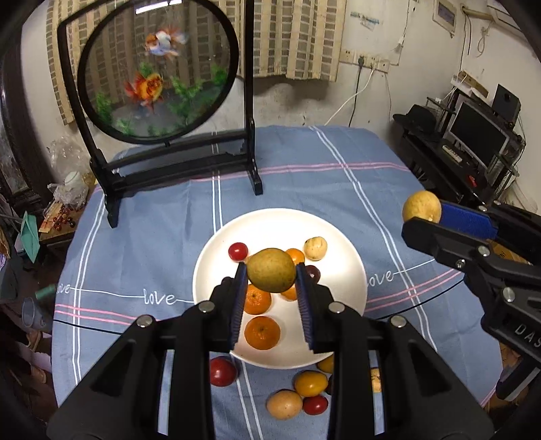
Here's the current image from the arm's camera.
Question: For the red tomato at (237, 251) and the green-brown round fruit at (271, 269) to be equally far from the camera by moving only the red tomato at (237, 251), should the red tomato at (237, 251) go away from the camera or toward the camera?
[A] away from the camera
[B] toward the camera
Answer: B

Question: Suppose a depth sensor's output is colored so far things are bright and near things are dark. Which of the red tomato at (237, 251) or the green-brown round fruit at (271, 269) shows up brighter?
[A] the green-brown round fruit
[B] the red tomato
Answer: B

